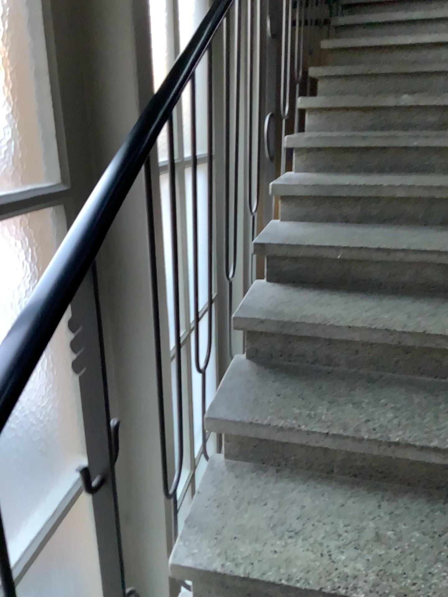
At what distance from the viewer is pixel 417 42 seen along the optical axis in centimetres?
283

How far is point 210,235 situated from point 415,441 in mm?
769

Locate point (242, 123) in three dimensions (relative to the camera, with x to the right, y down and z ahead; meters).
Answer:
(0.07, -0.57, 1.66)

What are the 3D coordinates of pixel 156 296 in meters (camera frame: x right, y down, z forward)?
(-0.21, 0.01, 1.52)

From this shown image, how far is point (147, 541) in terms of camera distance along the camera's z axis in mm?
1822

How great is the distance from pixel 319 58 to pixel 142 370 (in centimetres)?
239

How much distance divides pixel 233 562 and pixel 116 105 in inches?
46.4

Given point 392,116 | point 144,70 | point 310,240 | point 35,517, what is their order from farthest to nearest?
point 392,116
point 310,240
point 144,70
point 35,517

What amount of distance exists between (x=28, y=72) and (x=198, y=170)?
0.49 m

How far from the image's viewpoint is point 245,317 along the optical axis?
5.22 ft

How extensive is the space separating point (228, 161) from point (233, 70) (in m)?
0.26

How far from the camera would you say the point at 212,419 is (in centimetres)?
134

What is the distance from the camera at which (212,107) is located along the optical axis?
4.27 ft

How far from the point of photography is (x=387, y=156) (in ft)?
7.19

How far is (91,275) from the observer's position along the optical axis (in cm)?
66

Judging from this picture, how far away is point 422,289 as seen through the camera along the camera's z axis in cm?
169

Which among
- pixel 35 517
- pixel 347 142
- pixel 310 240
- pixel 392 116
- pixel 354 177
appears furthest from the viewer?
pixel 392 116

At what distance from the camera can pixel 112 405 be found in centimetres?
167

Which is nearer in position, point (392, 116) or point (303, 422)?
point (303, 422)

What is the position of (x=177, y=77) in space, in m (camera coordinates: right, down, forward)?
(-0.09, -0.42, 0.95)

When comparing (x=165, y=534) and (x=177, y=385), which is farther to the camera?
(x=165, y=534)

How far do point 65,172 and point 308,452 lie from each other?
0.99m

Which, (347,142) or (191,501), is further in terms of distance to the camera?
(347,142)
